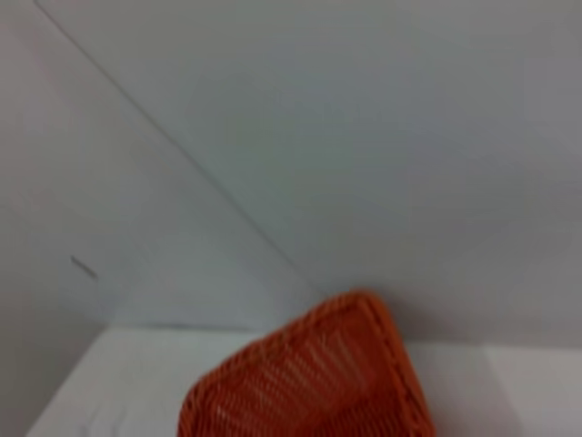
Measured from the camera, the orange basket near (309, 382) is 18.5 inches away.
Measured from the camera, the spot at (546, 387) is 15.0 inches away.
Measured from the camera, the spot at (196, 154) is 15.4 inches away.
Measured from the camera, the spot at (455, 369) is 17.2 inches away.
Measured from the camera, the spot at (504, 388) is 15.8 inches away.
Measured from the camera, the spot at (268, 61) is 11.7 inches away.
